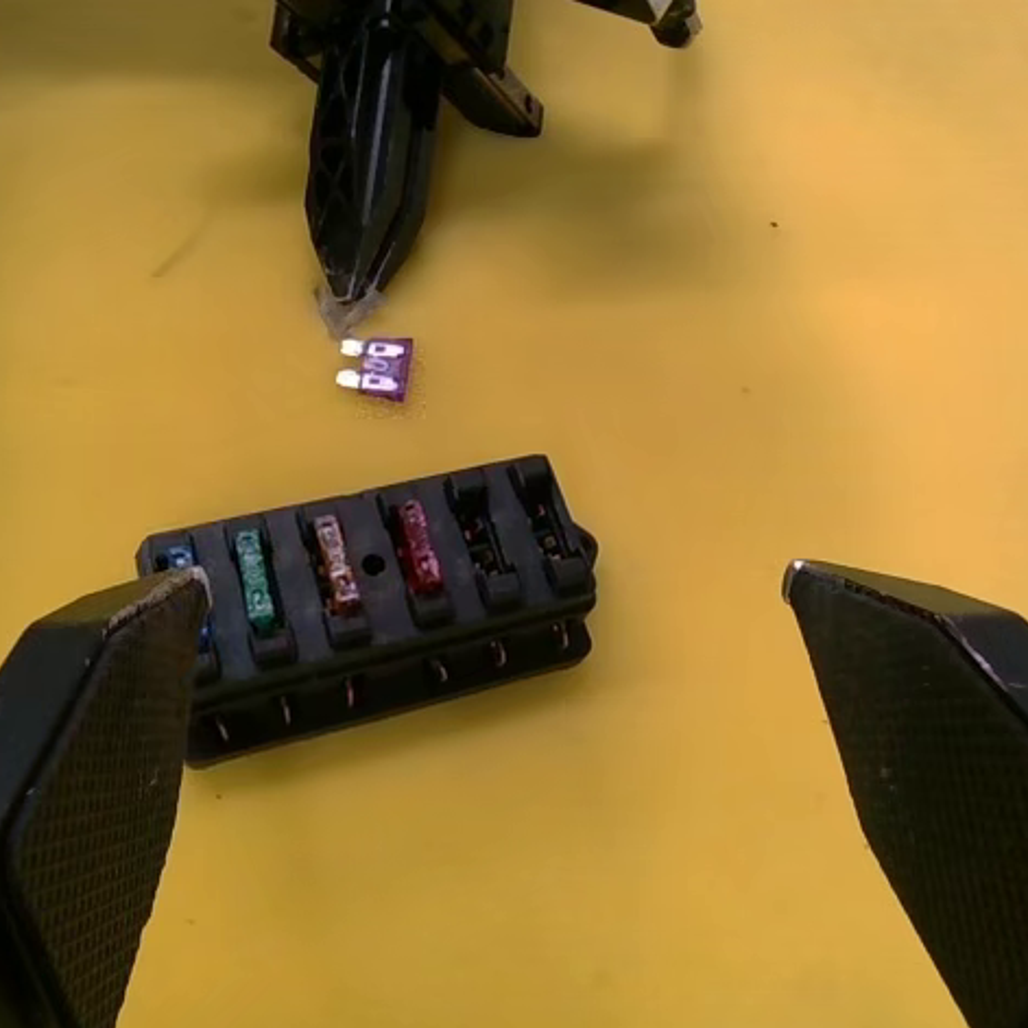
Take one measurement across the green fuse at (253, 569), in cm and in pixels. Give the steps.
Real span: about 2.1 cm
Endpoints: (245, 531), (266, 633)
Apparent span = sqrt((266 - 245)^2 + (633 - 531)^2) = 104 px
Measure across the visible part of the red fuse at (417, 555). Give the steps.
Real span: about 2.0 cm
Endpoints: (403, 504), (429, 595)
Apparent span = sqrt((429 - 403)^2 + (595 - 504)^2) = 95 px
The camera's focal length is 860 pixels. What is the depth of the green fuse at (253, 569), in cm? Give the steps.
Distance from the camera = focal length * real span / apparent span = 860 * 2.1 / 104 = 17.4 cm
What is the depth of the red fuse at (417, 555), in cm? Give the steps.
Distance from the camera = focal length * real span / apparent span = 860 * 2.0 / 95 = 18.1 cm
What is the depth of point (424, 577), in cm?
17.1
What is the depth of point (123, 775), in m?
0.07
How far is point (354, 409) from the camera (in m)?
0.22
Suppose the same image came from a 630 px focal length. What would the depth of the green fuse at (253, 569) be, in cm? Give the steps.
Distance from the camera = focal length * real span / apparent span = 630 * 2.1 / 104 = 12.7 cm
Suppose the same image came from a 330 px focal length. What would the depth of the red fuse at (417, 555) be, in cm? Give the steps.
Distance from the camera = focal length * real span / apparent span = 330 * 2.0 / 95 = 6.9 cm
